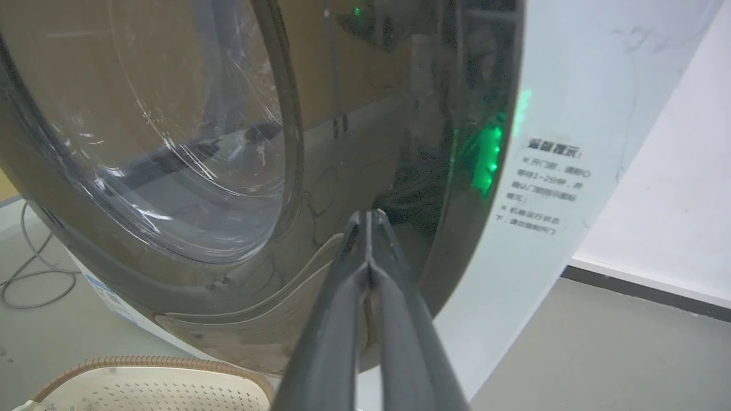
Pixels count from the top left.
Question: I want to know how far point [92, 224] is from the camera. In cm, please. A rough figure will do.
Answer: 29 centimeters.

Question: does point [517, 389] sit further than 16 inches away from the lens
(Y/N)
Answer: Y.

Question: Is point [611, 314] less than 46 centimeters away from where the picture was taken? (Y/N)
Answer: N.

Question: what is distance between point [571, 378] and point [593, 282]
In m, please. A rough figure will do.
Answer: 0.29 meters.

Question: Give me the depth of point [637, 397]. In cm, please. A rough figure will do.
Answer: 51 centimeters.

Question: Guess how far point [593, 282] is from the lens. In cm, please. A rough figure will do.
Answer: 71 centimeters.

